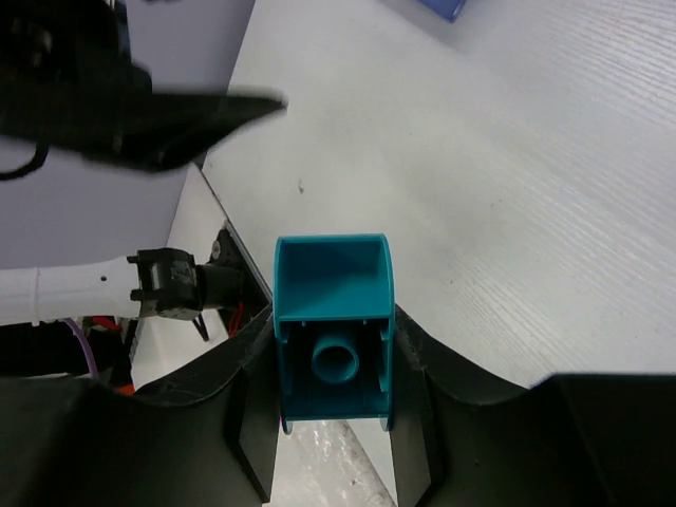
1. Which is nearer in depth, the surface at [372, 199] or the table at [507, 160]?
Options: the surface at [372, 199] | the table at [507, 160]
the table at [507, 160]
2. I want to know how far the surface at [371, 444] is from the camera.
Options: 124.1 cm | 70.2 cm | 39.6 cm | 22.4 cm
39.6 cm
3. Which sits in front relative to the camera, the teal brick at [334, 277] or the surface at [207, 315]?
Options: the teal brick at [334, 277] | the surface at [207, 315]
the teal brick at [334, 277]
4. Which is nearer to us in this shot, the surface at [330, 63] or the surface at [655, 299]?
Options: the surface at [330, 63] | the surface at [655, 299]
the surface at [655, 299]
